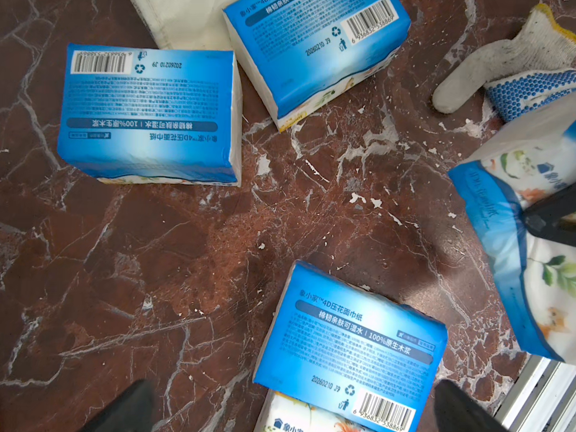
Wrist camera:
1. To put the paler blue tissue pack @ (152, 109) at the image centre by sliding the object itself, should it move right or left? Answer in JSON.
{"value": "right"}
2. If the camera image is displayed rotated a half-turn, which side, right or left, would the paler blue tissue pack @ (152, 109) be on relative to the pale-blue plastic-wrapped tissue pack @ (313, 37)? Answer in JSON.
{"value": "right"}
